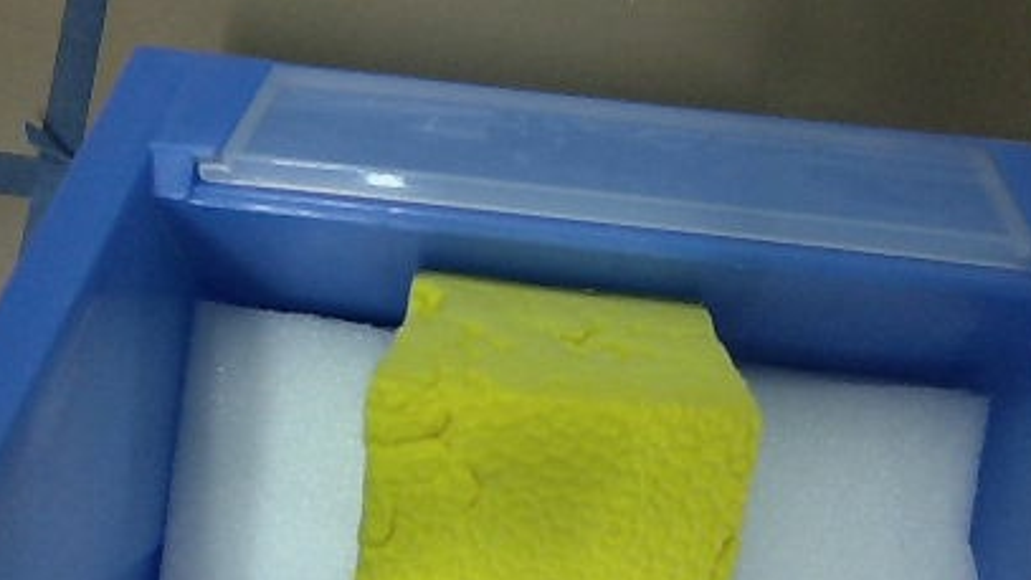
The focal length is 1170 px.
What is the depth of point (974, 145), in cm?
23.3
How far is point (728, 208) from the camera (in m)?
0.214
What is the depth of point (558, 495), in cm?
17.7
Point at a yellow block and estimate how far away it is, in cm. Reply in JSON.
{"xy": [548, 550], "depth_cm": 17.8}
